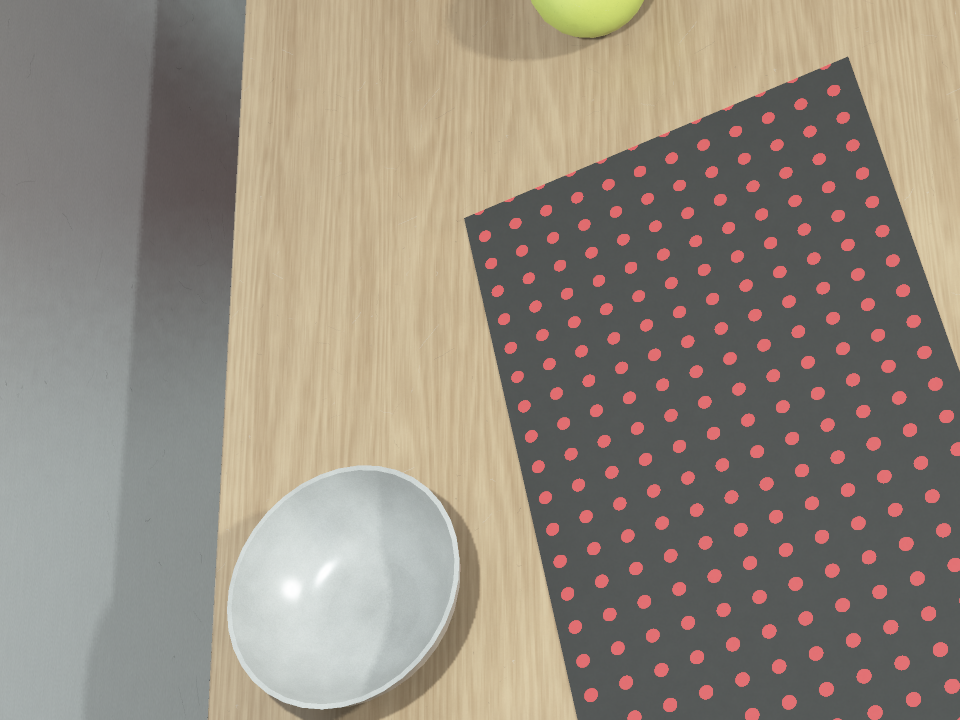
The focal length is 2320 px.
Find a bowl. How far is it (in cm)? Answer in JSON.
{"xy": [344, 588], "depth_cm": 137.5}
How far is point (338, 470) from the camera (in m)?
1.361
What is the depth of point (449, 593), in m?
1.326
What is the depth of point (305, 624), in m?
1.371
